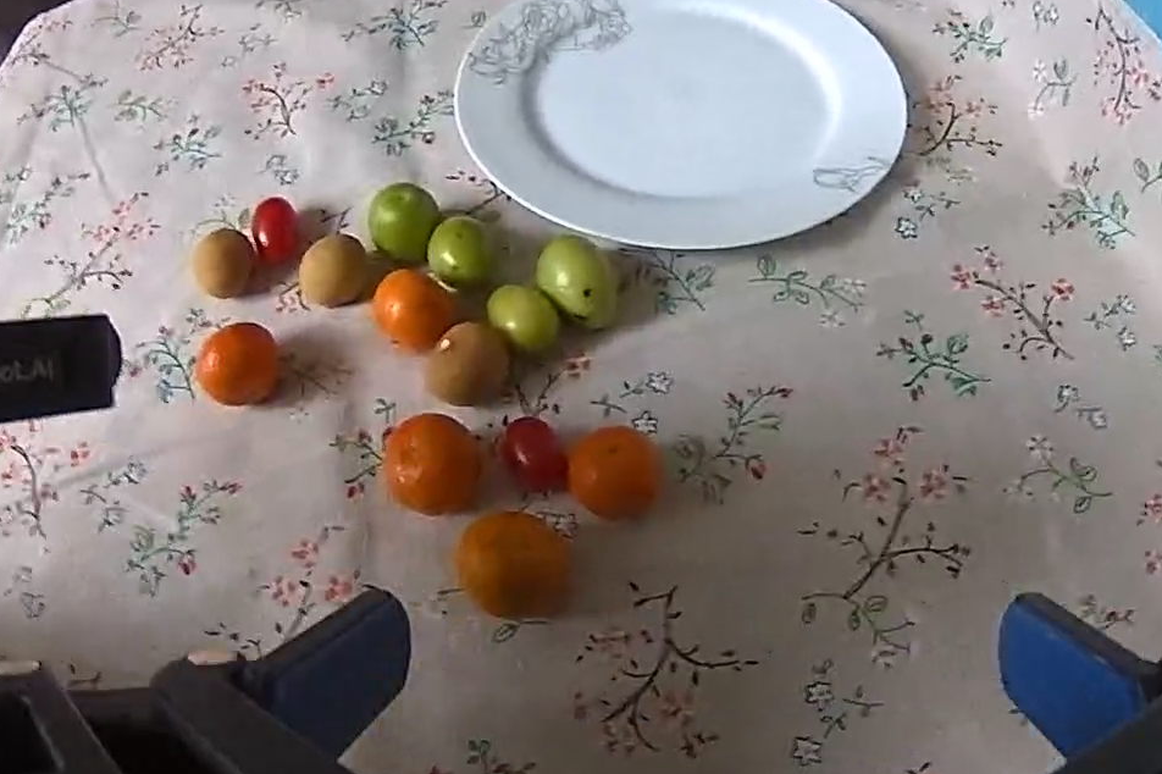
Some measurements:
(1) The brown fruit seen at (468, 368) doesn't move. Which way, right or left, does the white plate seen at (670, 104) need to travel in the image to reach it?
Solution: left
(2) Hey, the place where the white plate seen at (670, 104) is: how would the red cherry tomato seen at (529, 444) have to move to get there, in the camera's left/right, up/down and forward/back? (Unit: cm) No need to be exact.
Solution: right 4, up 15, forward 11
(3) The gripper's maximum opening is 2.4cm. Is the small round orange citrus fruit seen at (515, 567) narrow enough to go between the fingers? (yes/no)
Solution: no
